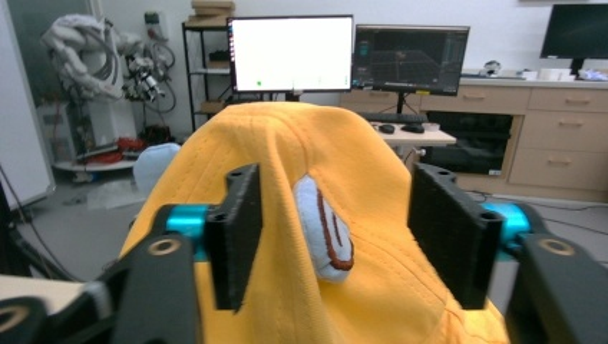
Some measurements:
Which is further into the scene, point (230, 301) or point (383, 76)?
The farther one is point (383, 76).

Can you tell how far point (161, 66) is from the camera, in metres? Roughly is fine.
It's about 2.9 m away.

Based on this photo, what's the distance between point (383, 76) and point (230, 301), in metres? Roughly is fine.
They're about 1.7 m apart.

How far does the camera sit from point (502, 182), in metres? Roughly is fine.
Depth: 2.3 m.

